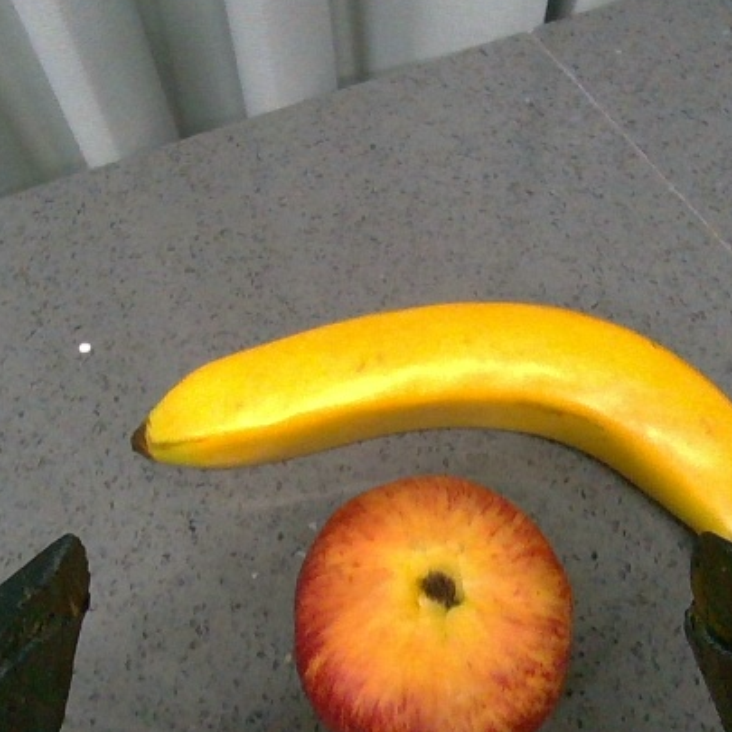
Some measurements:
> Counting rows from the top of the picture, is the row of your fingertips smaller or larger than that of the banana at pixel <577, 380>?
The row number is larger for the fingertips.
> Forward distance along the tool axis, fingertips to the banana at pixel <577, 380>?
10.4 cm from the fingertips.
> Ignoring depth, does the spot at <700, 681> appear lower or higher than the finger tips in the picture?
The spot at <700, 681> is lower in the picture.
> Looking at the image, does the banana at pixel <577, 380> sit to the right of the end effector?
Yep.
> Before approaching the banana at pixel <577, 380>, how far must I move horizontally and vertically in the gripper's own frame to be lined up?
It's 6.8 cm right and 3.1 cm down in the gripper's frame.
